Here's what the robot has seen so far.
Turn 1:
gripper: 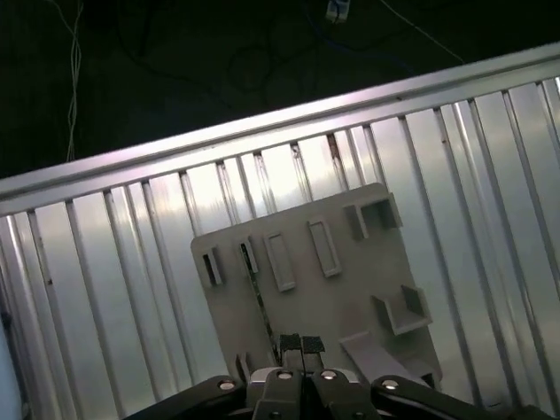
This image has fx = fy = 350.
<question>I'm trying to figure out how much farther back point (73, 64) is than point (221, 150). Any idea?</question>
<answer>About 31.9 inches.</answer>
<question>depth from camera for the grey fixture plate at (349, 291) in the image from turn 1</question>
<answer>About 14.0 inches.</answer>
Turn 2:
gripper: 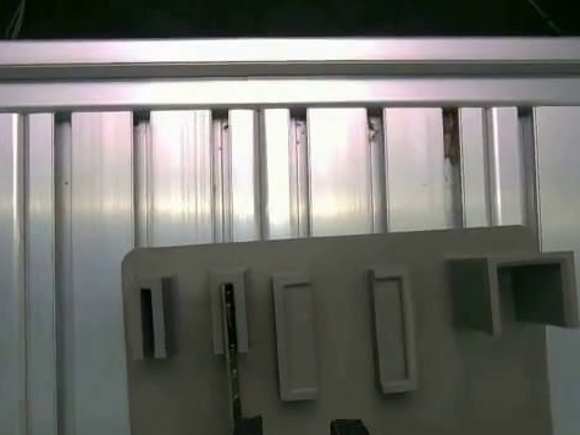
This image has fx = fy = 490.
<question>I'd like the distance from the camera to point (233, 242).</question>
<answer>About 9.3 inches.</answer>
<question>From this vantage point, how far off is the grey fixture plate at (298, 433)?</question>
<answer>About 8.9 inches.</answer>
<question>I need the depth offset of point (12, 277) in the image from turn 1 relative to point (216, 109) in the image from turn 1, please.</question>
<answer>About -32.8 inches.</answer>
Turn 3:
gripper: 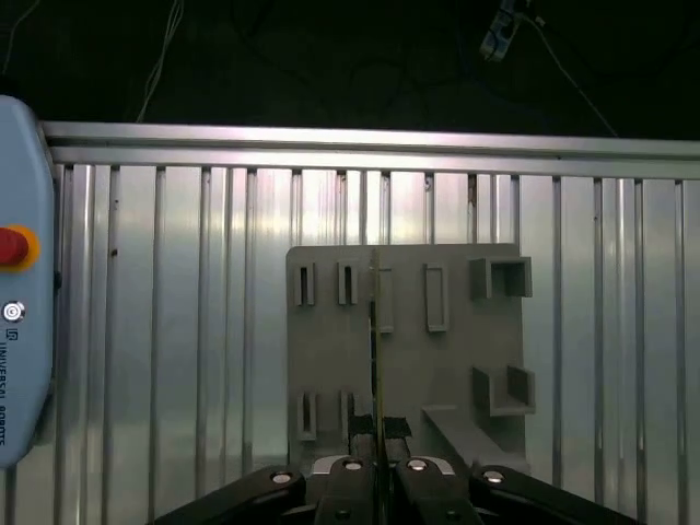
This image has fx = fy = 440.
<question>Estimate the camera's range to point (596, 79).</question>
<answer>About 49.8 inches.</answer>
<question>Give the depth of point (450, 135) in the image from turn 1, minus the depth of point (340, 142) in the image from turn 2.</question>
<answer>4.9 inches.</answer>
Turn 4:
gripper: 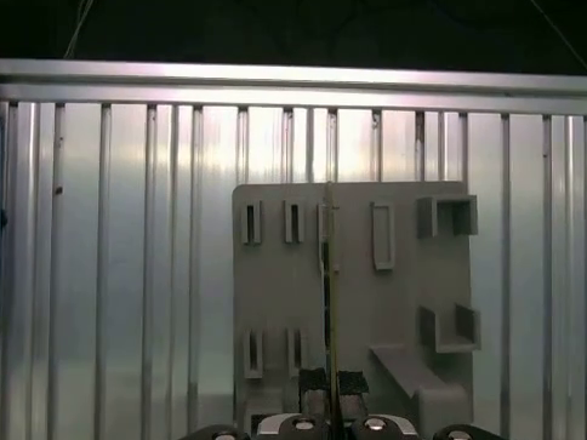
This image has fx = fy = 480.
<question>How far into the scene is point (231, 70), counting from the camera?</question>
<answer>About 16.7 inches.</answer>
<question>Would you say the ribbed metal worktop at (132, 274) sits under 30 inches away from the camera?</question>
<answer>Yes.</answer>
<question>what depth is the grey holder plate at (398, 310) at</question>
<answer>About 16.5 inches.</answer>
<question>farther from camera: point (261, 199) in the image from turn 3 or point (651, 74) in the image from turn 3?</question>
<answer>Point (651, 74) in the image from turn 3.</answer>
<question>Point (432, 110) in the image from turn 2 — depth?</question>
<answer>About 10.2 inches.</answer>
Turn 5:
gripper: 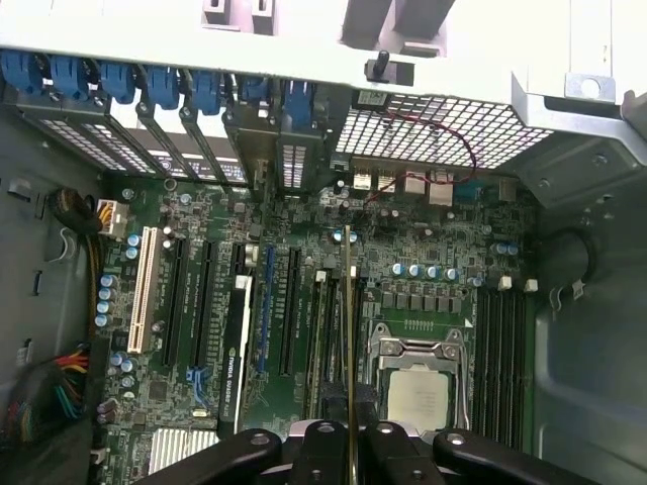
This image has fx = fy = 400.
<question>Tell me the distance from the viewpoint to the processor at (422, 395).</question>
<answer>About 11.2 inches.</answer>
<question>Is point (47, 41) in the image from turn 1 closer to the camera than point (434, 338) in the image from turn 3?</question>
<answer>No.</answer>
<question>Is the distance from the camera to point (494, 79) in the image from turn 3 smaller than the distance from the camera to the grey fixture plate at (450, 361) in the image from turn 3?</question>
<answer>No.</answer>
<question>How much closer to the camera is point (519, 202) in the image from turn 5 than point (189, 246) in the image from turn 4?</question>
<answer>4.2 inches.</answer>
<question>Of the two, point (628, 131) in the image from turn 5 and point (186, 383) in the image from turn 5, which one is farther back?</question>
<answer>Point (186, 383) in the image from turn 5.</answer>
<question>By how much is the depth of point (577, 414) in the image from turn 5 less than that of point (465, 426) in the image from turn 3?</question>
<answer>2.8 inches.</answer>
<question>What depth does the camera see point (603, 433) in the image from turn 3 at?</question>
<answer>About 15.4 inches.</answer>
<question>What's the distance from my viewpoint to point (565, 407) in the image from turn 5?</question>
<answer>About 10.5 inches.</answer>
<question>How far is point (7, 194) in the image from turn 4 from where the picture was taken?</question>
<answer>About 16.3 inches.</answer>
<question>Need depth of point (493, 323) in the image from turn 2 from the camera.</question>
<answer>About 8.0 inches.</answer>
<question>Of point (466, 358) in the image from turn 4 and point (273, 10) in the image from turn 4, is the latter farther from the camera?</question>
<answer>Yes.</answer>
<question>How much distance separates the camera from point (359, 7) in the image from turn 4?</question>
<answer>About 49.1 inches.</answer>
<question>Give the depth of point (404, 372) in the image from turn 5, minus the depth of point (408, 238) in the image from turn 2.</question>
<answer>1.7 inches.</answer>
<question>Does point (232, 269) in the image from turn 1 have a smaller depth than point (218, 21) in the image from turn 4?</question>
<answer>Yes.</answer>
